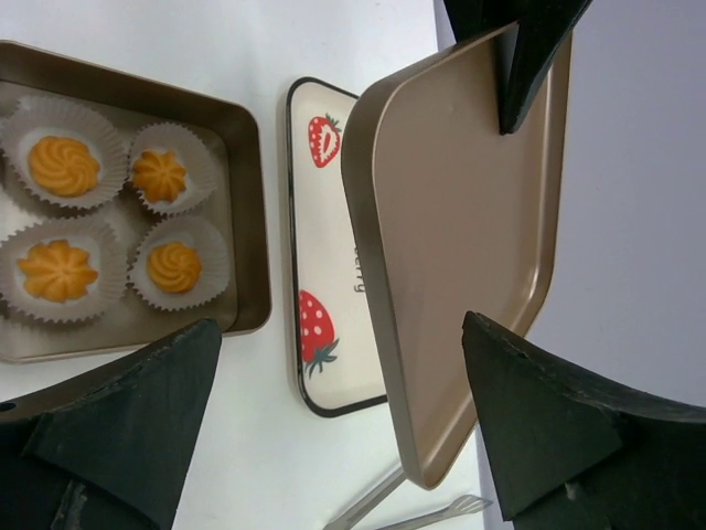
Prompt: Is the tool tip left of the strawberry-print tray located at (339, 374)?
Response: no

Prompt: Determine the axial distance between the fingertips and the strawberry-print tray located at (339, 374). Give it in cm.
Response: Close to 12.7 centimetres.

